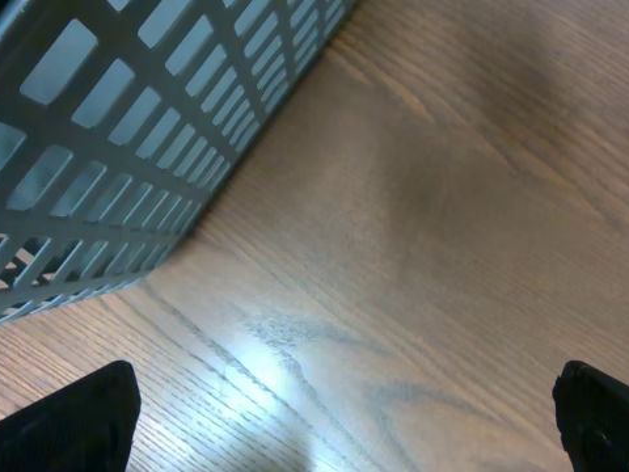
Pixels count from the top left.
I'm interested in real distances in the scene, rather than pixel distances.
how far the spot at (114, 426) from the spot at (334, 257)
About 26.8 cm
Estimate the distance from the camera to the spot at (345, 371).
About 34.0 cm
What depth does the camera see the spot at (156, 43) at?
About 15.7 cm
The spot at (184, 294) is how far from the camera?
About 35.9 cm
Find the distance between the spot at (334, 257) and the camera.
About 34.9 cm
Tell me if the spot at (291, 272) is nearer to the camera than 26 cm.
No
